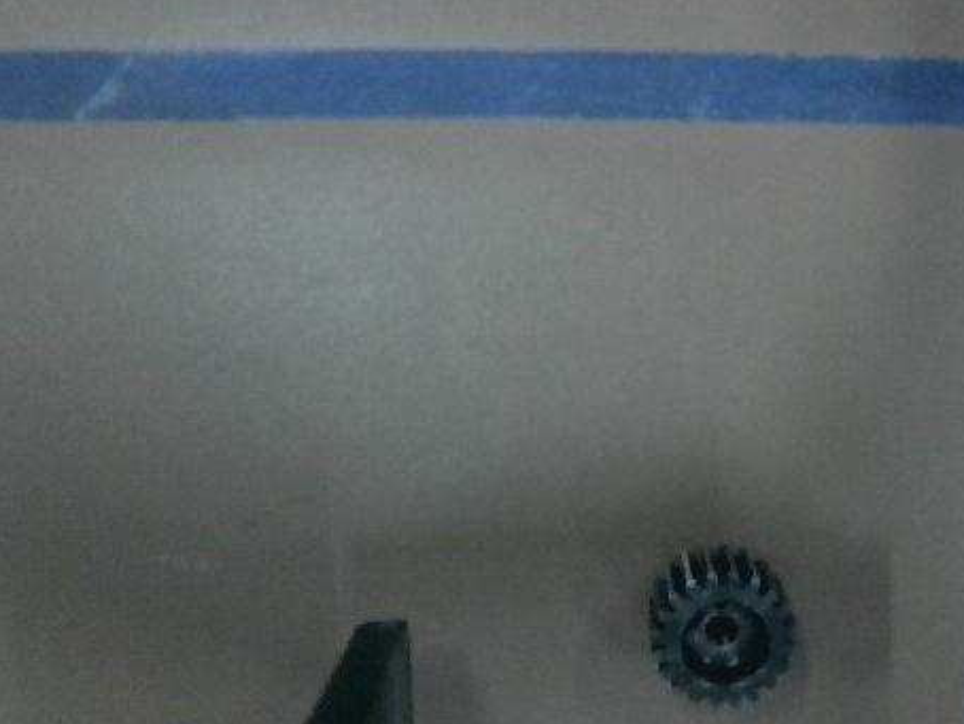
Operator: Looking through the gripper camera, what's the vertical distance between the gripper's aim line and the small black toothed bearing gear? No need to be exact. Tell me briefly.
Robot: Moving 9 millimeters up aligns it.
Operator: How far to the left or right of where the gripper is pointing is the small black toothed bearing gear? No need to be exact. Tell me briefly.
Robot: I'd say 4 millimeters right.
